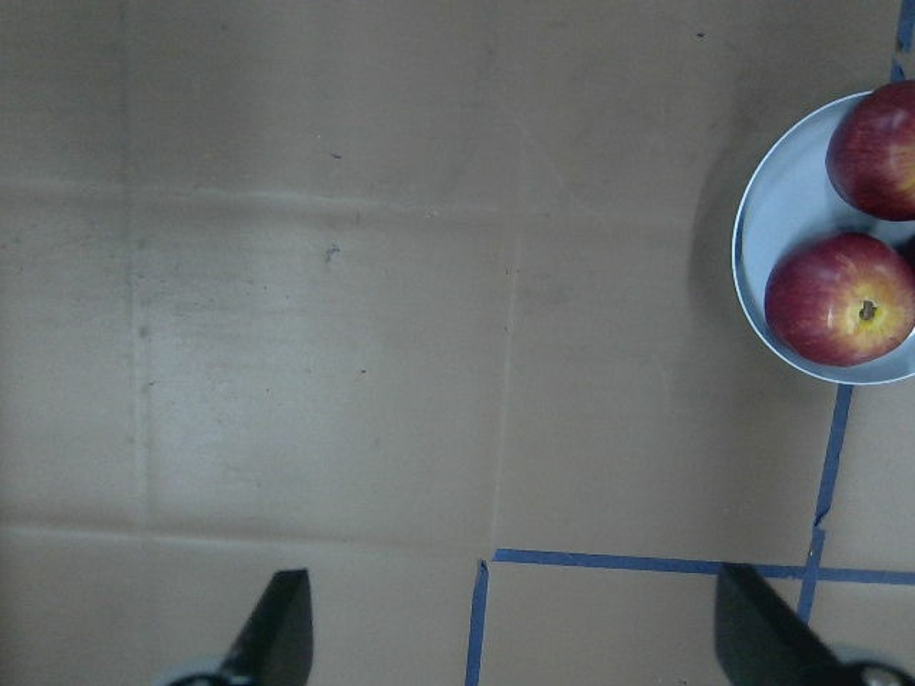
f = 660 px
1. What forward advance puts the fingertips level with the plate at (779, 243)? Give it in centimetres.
approx. 28.3 cm
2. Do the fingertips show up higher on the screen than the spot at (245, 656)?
yes
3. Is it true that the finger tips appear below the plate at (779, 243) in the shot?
yes
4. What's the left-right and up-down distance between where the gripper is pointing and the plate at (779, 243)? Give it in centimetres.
right by 19.2 cm, up by 9.5 cm
